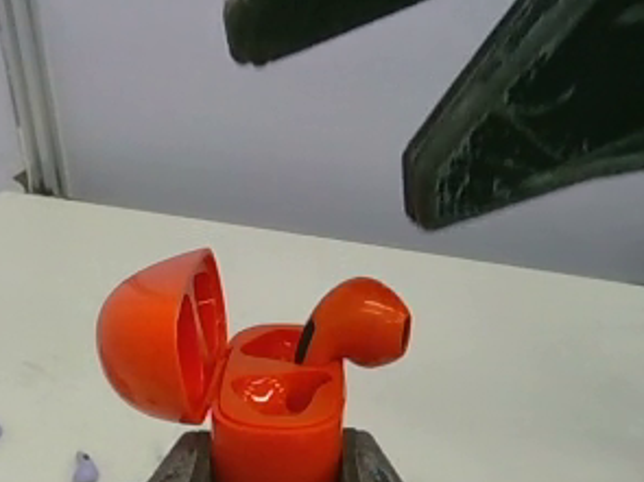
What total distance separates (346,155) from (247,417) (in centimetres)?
75.4

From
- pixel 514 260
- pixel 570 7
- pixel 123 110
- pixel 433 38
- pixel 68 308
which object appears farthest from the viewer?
pixel 123 110

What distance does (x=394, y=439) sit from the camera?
558 millimetres

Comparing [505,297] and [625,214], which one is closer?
[505,297]

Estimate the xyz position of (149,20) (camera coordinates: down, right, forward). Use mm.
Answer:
(-218, -173, 874)

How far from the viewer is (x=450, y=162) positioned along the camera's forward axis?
0.392 ft

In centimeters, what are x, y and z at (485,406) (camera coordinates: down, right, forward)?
(11.6, 11.4, 59.1)

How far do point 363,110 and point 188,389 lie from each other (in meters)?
0.734

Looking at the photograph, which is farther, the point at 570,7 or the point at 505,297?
the point at 505,297

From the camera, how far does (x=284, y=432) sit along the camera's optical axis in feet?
0.388

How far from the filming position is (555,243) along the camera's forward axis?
836 mm

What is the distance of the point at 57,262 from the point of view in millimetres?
784

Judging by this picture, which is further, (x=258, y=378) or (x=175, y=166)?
(x=175, y=166)

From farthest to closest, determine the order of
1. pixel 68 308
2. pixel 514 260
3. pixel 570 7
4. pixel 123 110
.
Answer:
1. pixel 123 110
2. pixel 514 260
3. pixel 68 308
4. pixel 570 7

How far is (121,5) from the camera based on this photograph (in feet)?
2.876

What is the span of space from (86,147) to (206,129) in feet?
0.517

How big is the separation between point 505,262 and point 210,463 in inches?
29.97

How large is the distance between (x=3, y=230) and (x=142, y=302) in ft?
2.551

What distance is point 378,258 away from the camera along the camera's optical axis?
0.790 m

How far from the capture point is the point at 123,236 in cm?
83.1

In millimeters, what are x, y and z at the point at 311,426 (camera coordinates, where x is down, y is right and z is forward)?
(26, -2, 119)

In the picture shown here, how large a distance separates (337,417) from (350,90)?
73.2cm

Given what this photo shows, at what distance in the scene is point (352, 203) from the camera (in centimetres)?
88.7
